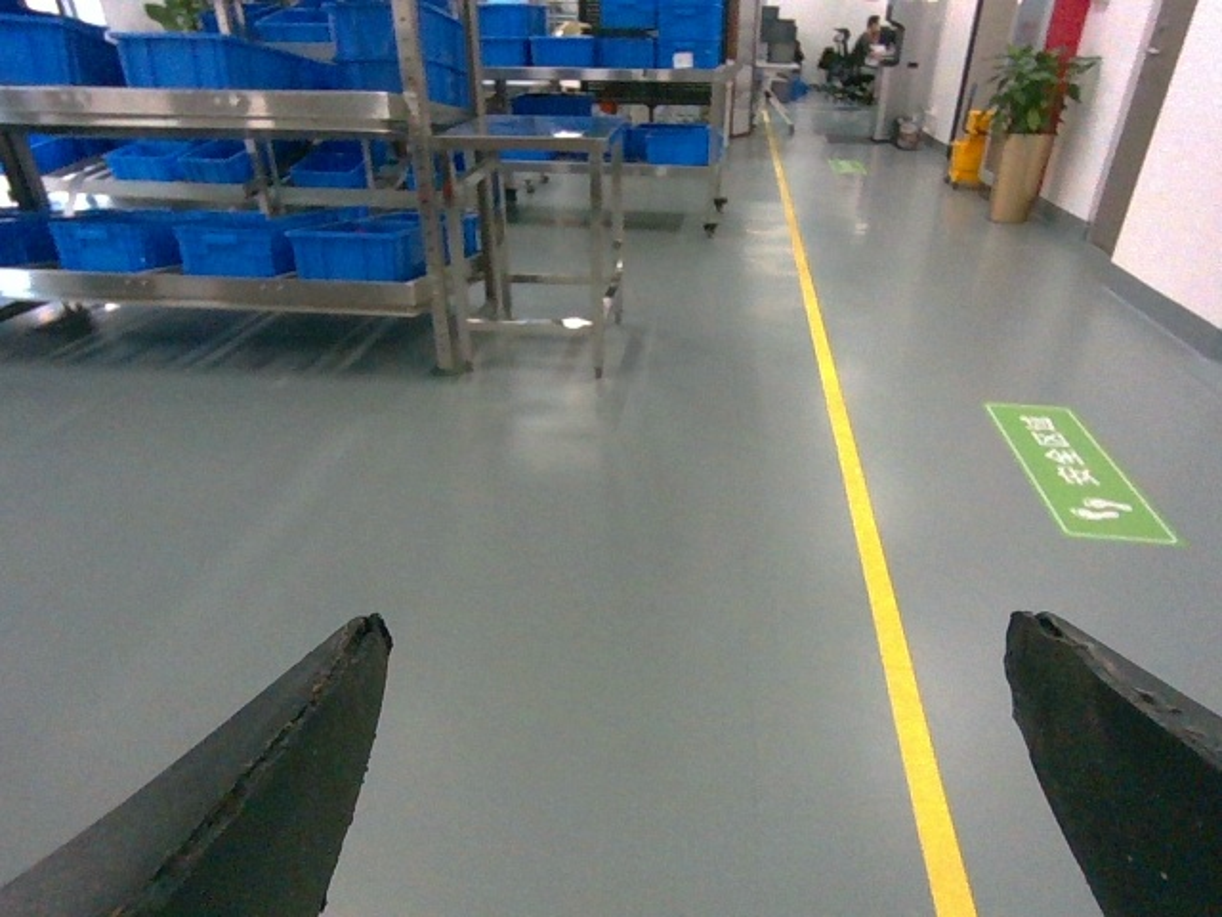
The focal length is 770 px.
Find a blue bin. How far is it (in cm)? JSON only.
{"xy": [363, 249], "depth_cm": 230.8}
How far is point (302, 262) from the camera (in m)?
2.35
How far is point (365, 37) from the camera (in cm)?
245.4
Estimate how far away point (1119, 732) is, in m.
0.08
